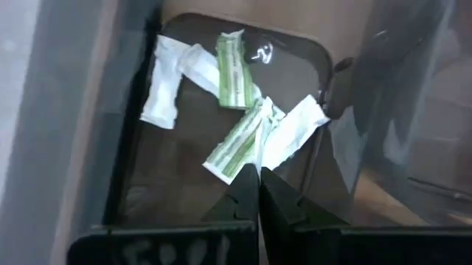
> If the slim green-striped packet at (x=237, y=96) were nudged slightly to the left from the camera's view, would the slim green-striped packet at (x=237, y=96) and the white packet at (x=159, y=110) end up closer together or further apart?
Closer together.
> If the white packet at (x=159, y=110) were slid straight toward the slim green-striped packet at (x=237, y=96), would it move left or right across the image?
Right.
